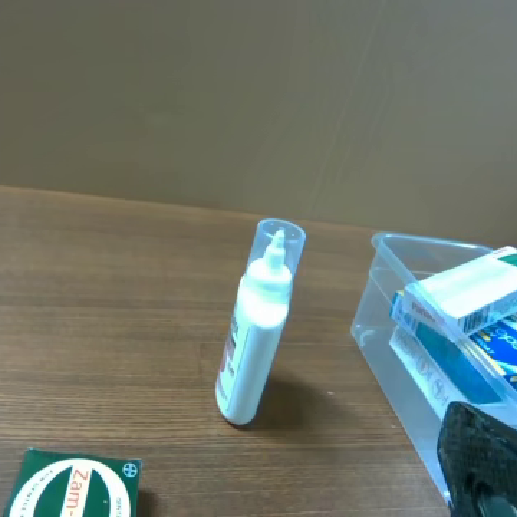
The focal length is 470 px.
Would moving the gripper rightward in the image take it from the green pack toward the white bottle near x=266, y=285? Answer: yes
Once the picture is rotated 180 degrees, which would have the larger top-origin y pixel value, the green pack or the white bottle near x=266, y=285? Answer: the white bottle
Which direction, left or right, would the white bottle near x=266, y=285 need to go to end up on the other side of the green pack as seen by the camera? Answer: left
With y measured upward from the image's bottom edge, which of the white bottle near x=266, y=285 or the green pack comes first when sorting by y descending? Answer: the white bottle
